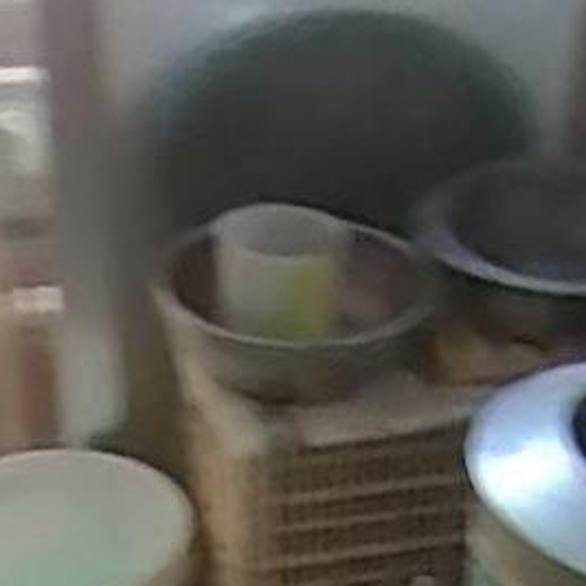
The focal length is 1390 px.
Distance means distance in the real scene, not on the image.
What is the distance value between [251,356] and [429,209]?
447 mm

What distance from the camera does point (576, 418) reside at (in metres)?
1.173

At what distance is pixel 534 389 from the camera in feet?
3.933

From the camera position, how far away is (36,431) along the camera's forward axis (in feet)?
7.502

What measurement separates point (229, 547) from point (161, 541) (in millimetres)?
208

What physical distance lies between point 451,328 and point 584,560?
480mm

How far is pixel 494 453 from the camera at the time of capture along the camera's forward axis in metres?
1.184

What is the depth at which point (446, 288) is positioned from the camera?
59.57 inches

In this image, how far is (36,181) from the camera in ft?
6.936

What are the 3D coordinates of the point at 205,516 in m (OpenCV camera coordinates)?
(-0.099, 0.253, 1.569)

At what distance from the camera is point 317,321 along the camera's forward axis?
1453 mm

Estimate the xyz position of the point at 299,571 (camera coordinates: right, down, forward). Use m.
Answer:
(0.007, 0.316, 1.562)

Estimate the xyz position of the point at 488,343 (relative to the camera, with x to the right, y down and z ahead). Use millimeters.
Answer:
(216, 55, 1531)

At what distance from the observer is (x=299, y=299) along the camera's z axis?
1422 millimetres

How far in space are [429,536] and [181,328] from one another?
364 mm

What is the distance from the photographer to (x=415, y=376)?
5.044 feet

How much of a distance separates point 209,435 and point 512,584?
1.657 ft

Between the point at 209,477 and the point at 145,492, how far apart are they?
19.7 centimetres
